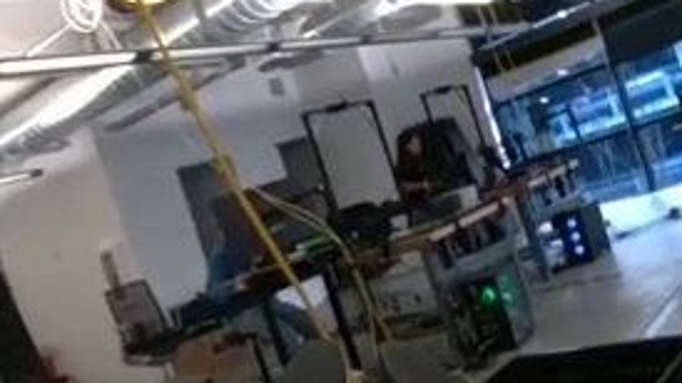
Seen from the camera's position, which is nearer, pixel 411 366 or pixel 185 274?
pixel 411 366

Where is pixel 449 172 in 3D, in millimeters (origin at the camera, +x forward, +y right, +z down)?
(5382, 699, -116)

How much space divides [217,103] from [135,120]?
1.968ft

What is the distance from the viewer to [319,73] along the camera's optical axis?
564.4 centimetres

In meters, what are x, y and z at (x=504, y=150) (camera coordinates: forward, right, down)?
(5.375, 1.051, -0.261)

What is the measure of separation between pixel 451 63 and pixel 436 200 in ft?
3.144

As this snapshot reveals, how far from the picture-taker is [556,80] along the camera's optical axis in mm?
5363

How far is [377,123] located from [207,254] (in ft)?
4.889

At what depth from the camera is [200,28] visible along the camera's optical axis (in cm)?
518.5

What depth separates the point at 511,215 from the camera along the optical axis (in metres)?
5.288

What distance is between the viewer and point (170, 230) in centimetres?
556.8

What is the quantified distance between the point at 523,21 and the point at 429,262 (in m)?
1.821

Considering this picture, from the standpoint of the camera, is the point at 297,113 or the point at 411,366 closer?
the point at 411,366

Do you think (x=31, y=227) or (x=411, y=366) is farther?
(x=31, y=227)

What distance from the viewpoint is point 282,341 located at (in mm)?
5108

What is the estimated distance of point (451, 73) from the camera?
5.557 m

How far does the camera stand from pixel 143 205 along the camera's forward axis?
5.534 m

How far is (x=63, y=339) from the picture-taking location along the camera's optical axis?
17.323 feet

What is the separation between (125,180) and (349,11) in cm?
191.7

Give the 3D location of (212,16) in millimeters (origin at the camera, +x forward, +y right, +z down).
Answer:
(5098, -815, -1098)

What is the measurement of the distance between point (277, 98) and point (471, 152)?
1.383 meters
